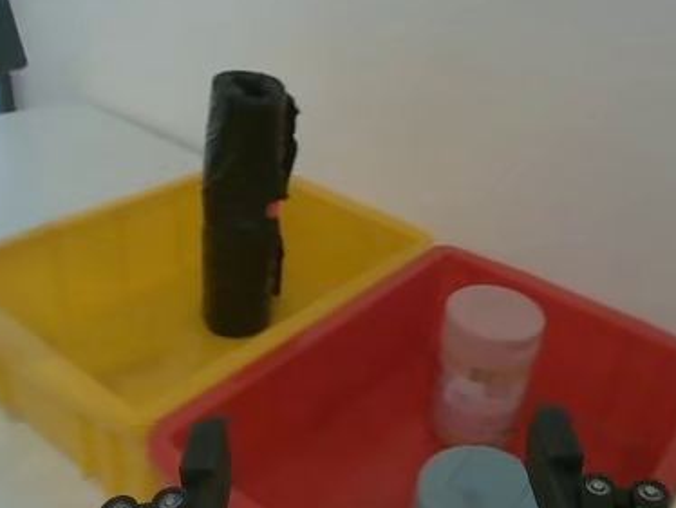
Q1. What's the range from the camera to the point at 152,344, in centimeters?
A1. The camera is 44.4 cm from the point at 152,344.

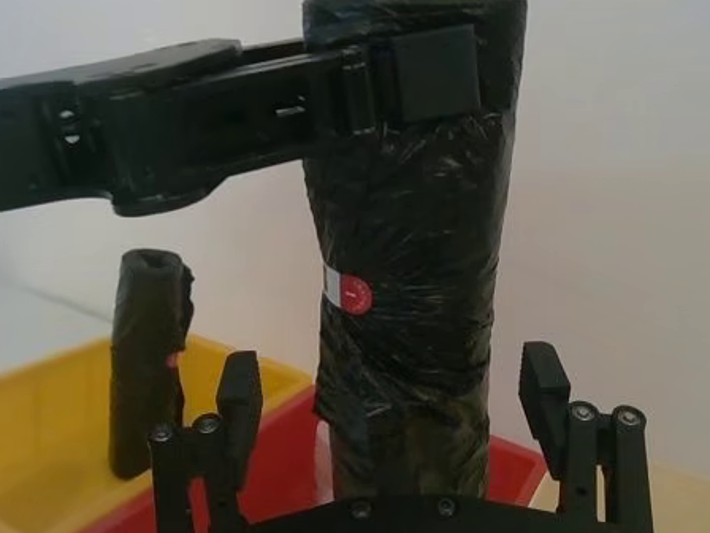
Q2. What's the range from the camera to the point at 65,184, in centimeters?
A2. The camera is 12.1 cm from the point at 65,184.

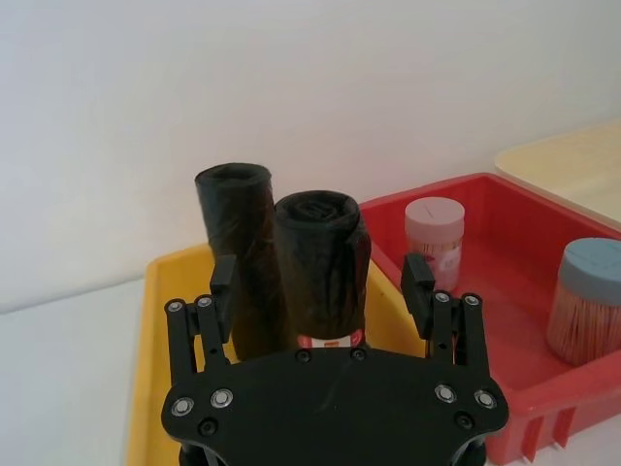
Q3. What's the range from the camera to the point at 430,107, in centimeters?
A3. The camera is 45.3 cm from the point at 430,107.

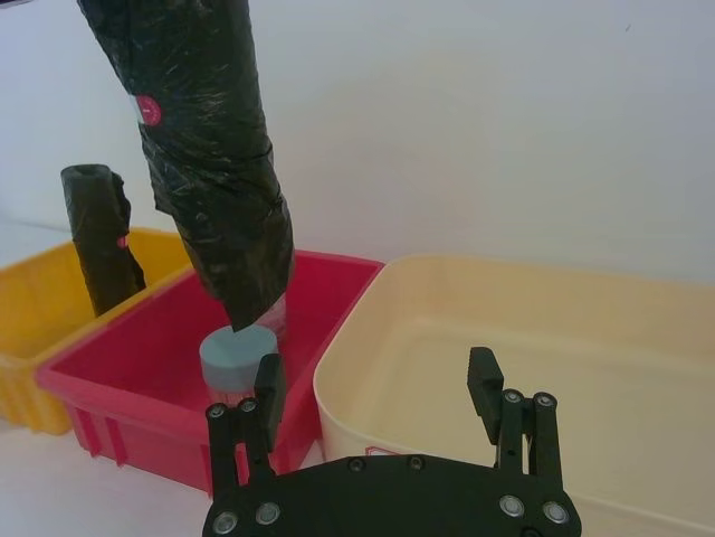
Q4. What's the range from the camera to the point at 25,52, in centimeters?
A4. The camera is 58.5 cm from the point at 25,52.

